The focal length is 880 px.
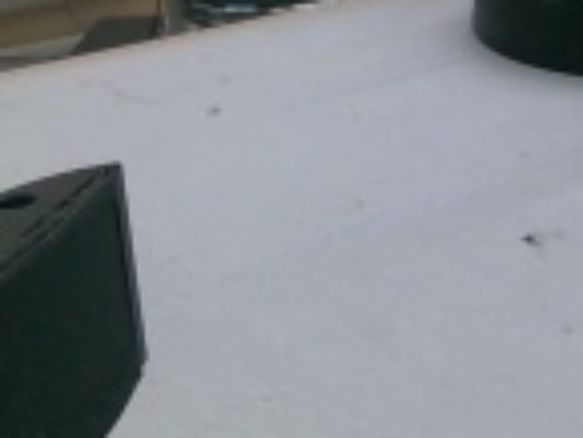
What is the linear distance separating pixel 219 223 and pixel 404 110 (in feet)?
0.34

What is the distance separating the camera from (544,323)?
0.711ft

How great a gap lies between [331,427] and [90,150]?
178 mm

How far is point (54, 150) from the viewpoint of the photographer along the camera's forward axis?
34.0cm

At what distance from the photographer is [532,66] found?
37.6 centimetres

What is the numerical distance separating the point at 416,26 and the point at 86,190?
1.213 ft

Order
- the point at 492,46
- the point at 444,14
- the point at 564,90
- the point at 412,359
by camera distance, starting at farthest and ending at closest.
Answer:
1. the point at 444,14
2. the point at 492,46
3. the point at 564,90
4. the point at 412,359

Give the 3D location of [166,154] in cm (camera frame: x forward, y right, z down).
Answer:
(32.7, -4.3, -2.4)

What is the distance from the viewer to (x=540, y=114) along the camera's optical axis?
329mm

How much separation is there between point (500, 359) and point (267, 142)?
5.86 inches

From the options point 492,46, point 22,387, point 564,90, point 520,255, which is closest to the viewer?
point 22,387

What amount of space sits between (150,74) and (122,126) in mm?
60

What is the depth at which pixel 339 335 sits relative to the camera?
0.732ft

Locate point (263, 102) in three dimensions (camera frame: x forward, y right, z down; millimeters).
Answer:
(363, -10, -48)

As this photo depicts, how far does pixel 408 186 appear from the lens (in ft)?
0.95

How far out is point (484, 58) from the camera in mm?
392

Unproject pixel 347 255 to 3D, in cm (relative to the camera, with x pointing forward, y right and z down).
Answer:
(25.5, 1.7, 1.0)

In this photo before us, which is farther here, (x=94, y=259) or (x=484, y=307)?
(x=484, y=307)

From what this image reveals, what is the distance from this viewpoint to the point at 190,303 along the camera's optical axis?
0.24m

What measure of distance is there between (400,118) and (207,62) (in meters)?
0.11

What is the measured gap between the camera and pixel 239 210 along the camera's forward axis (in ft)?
0.94

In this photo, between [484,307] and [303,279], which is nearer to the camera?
[484,307]
